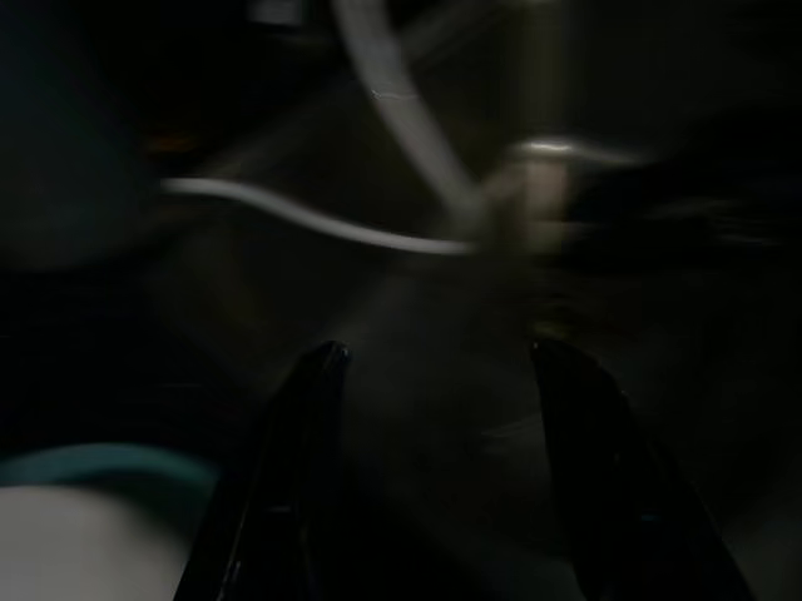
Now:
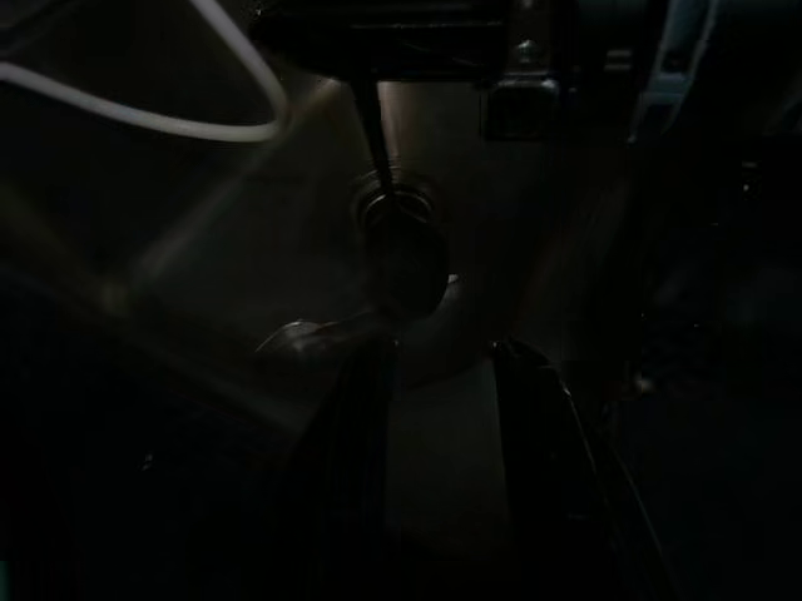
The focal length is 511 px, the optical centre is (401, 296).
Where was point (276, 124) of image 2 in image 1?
[461, 242]
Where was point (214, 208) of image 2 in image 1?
[383, 302]
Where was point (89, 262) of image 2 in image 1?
[281, 350]
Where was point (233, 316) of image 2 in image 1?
[395, 409]
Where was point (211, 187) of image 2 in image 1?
[382, 283]
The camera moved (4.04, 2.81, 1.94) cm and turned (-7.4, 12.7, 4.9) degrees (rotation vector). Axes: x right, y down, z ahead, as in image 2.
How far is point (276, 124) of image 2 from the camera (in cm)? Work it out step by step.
In image 1: (461, 242)
Lens distortion: small
Corrected for the turn = (461, 242) rotated by (7.4, -12.7, -4.9) degrees = (339, 174)
Disparity in x = 339 - 276 = 63 px
Pixels from centre = 339 - 401 = -62 px
Depth = (focal length * move right - pixels from centre * move ahead) / disparity = (511 * 4.04 - (-62) * 1.94) / 63 = (2064.44 - (-120.28)) / 63 = 2184.72 / 63 = 34.7 cm
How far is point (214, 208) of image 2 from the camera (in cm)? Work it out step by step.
In image 1: (383, 302)
Lens distortion: small
Corrected for the turn = (383, 302) rotated by (7.4, -12.7, -4.9) degrees = (264, 241)
Disparity in x = 264 - 214 = 50 px
Pixels from centre = 264 - 401 = -137 px
Depth = (focal length * move right - pixels from centre * move ahead) / disparity = (511 * 4.04 - (-137) * 1.94) / 50 = (2064.44 - (-265.78)) / 50 = 2330.22 / 50 = 46.6 cm
